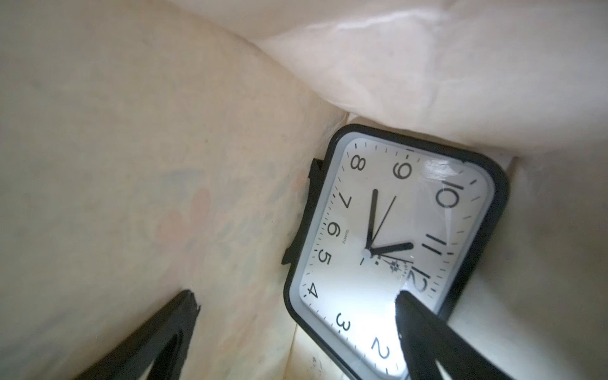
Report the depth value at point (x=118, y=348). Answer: Roughly 2.5 in.
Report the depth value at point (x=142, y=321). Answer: Roughly 3.3 in.
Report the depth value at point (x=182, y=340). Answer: Roughly 3.4 in.
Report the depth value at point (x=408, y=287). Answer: Roughly 5.1 in.
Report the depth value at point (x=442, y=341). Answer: Roughly 2.6 in.
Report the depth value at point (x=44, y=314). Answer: Roughly 2.4 in.
